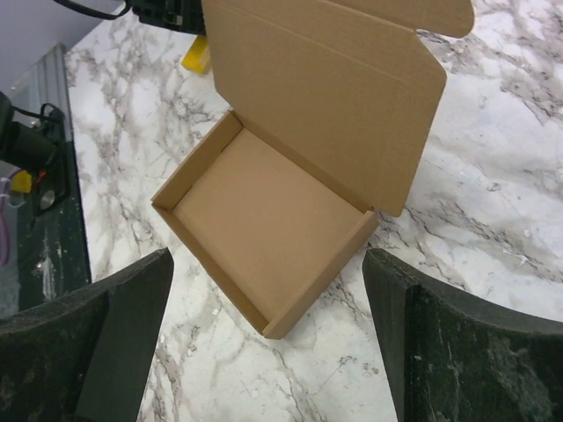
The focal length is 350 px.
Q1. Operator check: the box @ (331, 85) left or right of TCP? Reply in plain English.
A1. From the hand's current position, the box is to the right.

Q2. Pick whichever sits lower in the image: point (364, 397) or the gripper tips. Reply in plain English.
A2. In the image, point (364, 397) appears lower than the gripper tips.

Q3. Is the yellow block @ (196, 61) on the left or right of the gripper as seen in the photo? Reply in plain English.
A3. To line up with the yellow block @ (196, 61), the gripper must shift left.

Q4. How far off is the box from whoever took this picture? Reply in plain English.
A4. The box has a depth from the camera of 9.5 in.

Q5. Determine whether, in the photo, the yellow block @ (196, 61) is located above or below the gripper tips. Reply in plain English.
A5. In the photo, the yellow block @ (196, 61) is above the gripper tips.

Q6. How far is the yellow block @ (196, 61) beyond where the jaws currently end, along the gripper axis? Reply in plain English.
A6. The approach-axis offset between the TCP and the yellow block @ (196, 61) is 13.6 in.

